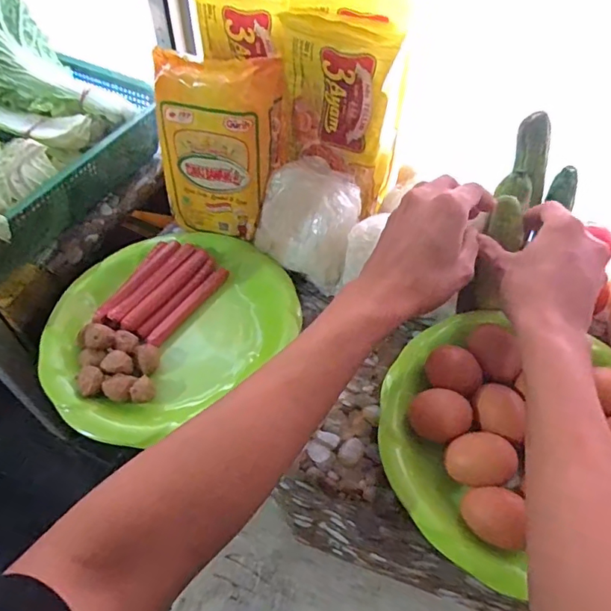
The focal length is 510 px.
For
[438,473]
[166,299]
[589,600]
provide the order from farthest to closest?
1. [166,299]
2. [438,473]
3. [589,600]

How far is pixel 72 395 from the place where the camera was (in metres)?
0.449

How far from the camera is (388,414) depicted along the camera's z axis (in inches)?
17.17

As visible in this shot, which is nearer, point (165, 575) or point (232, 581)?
point (165, 575)

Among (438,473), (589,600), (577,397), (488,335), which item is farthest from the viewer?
(488,335)

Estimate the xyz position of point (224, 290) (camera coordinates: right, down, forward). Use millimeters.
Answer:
(-85, -15, 534)

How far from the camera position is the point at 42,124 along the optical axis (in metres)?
0.584

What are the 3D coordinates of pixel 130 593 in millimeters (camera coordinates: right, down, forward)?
(-90, 148, 261)

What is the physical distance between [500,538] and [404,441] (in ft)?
0.329

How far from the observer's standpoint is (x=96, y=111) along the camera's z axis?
60.8cm

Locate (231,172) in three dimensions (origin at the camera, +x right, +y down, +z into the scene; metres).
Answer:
(-0.075, -0.135, 0.516)

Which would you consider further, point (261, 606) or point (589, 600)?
point (261, 606)

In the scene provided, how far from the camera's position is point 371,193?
1.721ft

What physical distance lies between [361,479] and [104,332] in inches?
10.44

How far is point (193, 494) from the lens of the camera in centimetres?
28.5

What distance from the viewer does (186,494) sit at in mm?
283

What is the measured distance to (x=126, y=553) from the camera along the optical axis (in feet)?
0.866

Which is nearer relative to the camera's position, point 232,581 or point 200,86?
point 200,86

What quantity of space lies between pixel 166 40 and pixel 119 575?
1.811 ft

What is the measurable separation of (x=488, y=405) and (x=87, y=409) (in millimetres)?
338

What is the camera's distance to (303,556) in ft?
1.873

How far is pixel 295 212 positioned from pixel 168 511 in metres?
0.321

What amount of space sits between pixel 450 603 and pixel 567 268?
0.377 meters
